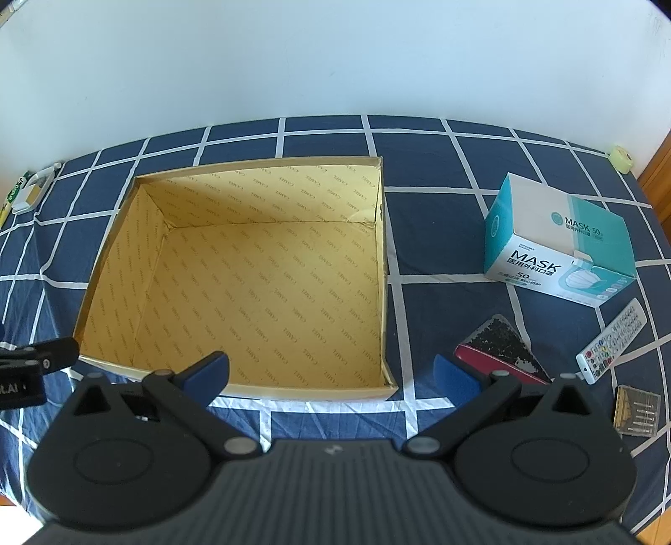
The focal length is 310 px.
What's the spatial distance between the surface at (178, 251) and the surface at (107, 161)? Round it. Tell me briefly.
distance from the surface at (178, 251) to the surface at (107, 161) is roughly 41 centimeters

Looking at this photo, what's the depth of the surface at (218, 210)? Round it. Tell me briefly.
From the viewpoint of this photo, the surface at (218, 210) is 39 centimeters away.

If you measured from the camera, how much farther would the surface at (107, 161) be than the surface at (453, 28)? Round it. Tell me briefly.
The difference in camera distance, the surface at (107, 161) minus the surface at (453, 28), is 17 centimeters.

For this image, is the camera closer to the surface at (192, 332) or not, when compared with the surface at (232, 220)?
Yes

